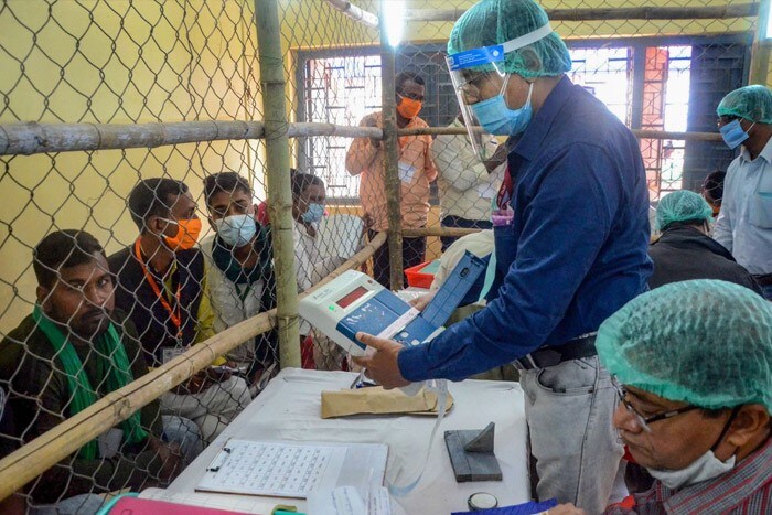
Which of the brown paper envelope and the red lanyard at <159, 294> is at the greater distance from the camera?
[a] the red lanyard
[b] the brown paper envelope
[a] the red lanyard
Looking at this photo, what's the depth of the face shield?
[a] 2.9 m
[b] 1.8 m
[b] 1.8 m
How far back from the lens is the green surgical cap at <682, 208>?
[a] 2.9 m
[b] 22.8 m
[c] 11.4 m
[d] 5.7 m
[a] 2.9 m
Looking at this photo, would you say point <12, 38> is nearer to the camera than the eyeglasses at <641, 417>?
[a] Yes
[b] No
[b] No
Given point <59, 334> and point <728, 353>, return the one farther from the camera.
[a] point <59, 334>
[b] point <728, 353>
[a] point <59, 334>
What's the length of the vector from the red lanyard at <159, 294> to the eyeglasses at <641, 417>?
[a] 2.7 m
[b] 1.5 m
[b] 1.5 m
